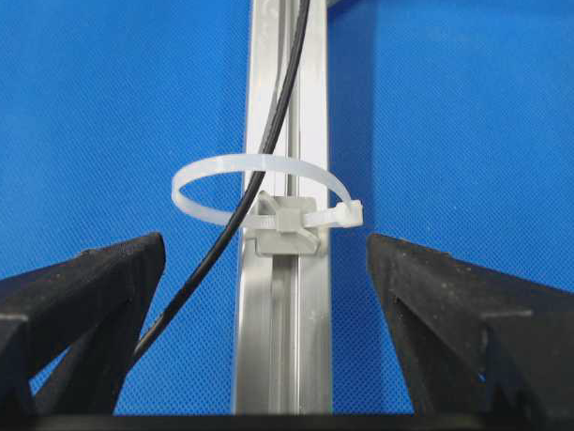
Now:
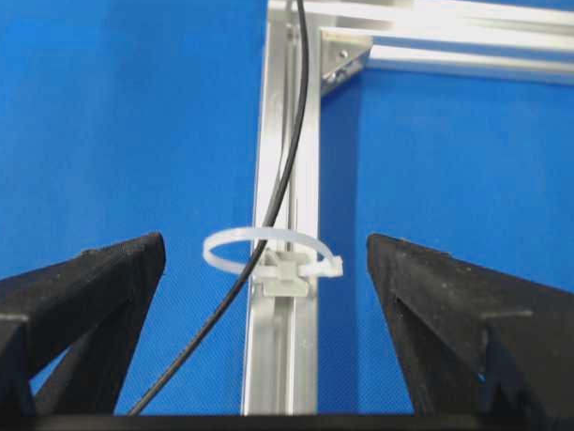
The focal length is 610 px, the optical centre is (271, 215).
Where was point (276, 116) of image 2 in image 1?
[270, 28]
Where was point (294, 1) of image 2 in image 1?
out of view
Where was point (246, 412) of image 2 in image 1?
[236, 408]
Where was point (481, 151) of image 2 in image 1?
[527, 74]
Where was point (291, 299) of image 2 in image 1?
[294, 257]
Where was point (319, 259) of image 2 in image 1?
[331, 203]
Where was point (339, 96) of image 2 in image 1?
[349, 9]
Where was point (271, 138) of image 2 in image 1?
[265, 53]
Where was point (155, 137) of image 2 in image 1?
[120, 60]
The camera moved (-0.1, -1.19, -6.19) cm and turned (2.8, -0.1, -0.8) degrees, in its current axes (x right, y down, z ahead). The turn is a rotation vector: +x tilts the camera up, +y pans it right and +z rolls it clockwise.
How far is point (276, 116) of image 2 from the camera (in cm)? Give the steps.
In image 1: (270, 28)
Lens distortion: small
Without the rotation = (270, 28) rotated by (-2.8, 0.1, 0.8) degrees = (273, 60)
Parallax in y = 60 - 116 = -56 px
Pixels from centre = 60 - 215 = -155 px
Depth = (focal length · move down - pixels from centre · move ahead) / parallax = (610 · (-1.19) - (-155) · (-6.19)) / (-56) = (-725.9 - 959.45) / (-56) = -1685.35 / (-56) = 30.1 cm
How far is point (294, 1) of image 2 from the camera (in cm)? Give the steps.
In image 1: out of view, so can't triangulate
Depth ≈ 32.8 cm
